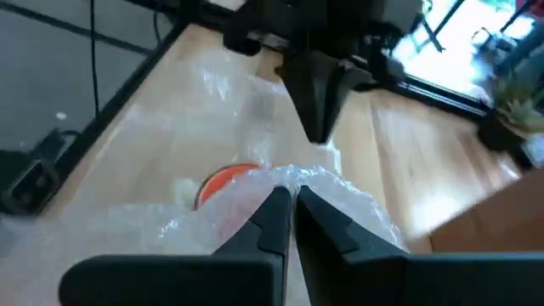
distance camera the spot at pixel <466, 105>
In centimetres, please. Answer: approx. 53.7 centimetres
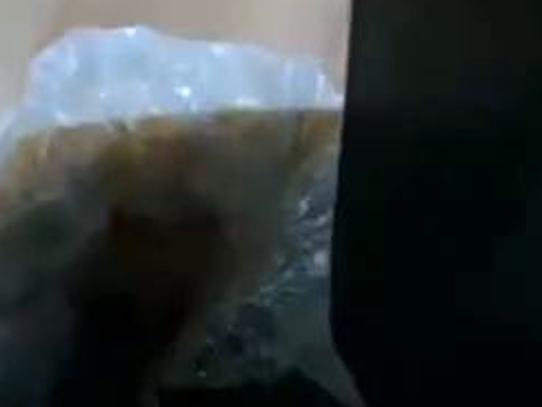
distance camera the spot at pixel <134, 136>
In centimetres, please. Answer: approx. 8.3 centimetres
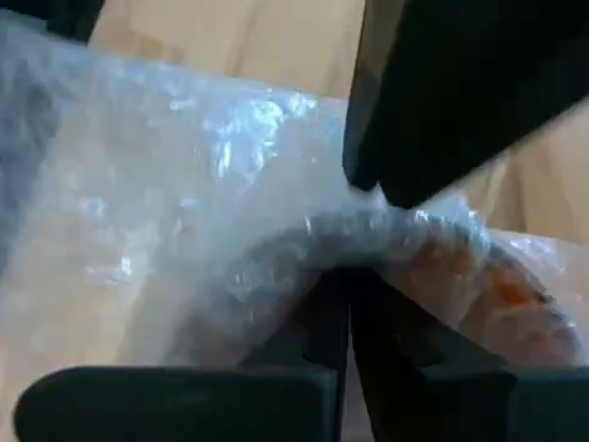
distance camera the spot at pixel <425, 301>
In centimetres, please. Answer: approx. 9.9 centimetres
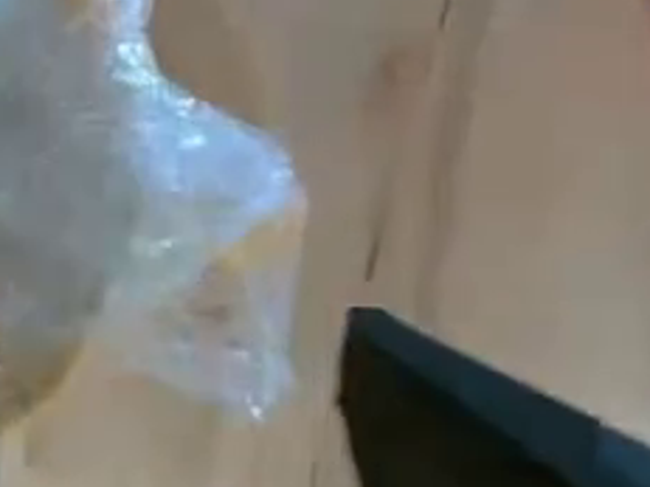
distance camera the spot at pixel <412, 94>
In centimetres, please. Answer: approx. 20.8 centimetres
